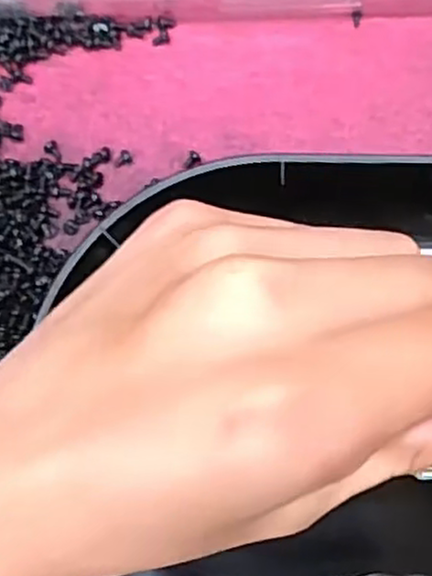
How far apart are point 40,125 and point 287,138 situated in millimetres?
87

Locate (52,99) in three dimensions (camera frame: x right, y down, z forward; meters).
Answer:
(-0.057, -0.066, 0.264)

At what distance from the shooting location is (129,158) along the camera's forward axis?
0.257 metres

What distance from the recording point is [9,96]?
26.4 cm

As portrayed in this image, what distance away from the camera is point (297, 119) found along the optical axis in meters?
0.259

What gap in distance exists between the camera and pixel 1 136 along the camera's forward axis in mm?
260

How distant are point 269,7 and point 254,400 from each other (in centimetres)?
19.0

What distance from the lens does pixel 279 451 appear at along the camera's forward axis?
0.117 meters

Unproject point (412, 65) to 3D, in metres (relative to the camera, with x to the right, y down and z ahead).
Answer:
(0.072, -0.080, 0.261)

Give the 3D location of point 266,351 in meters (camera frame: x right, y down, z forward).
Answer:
(0.009, 0.011, 0.120)

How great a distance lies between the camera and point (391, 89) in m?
0.259

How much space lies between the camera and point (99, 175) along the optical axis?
25.6 cm

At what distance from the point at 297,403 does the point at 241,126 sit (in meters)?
0.161

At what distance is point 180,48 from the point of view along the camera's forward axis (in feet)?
0.872

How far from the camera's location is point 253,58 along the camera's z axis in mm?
263

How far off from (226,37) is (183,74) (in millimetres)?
21
